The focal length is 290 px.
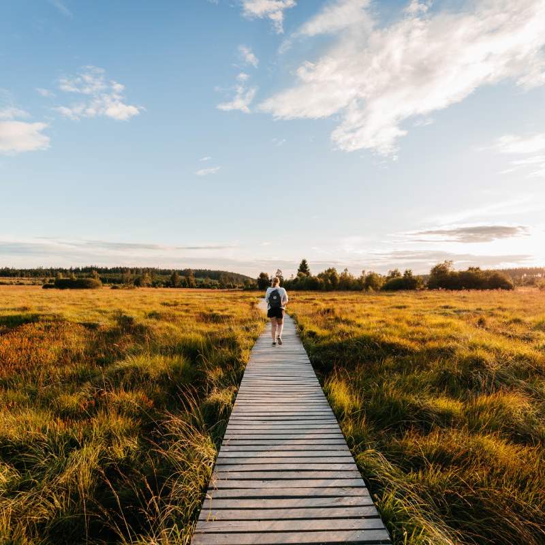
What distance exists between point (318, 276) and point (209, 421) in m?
66.7

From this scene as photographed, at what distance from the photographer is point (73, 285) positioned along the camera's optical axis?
236 ft

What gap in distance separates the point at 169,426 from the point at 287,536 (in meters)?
3.16

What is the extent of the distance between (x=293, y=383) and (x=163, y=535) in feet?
14.6

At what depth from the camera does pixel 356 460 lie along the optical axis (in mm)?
4250

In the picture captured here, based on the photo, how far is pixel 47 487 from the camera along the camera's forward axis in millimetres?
3729

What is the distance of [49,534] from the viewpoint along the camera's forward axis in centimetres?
331

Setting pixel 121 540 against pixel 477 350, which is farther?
pixel 477 350

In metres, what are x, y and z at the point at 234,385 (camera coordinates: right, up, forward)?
(-0.89, -2.67, 6.94)

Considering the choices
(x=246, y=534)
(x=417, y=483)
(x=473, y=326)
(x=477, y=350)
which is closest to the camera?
(x=246, y=534)

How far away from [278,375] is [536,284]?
63679 mm

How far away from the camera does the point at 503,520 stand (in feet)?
11.1

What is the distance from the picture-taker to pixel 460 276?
54.6 m

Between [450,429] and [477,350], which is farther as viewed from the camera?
[477,350]

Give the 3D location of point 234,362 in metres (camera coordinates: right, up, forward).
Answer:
(-1.13, -2.65, 8.64)

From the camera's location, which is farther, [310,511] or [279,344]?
[279,344]

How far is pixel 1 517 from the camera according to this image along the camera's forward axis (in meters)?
3.28

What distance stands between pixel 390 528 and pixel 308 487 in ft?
3.06

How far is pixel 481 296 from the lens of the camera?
30.6m

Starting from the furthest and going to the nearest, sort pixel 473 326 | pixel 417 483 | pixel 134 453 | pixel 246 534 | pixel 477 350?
pixel 473 326
pixel 477 350
pixel 134 453
pixel 417 483
pixel 246 534

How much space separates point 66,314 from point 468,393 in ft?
63.1

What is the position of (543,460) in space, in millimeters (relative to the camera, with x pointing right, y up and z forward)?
(3992, -2776, 4344)

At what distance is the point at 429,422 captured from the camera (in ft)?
18.4
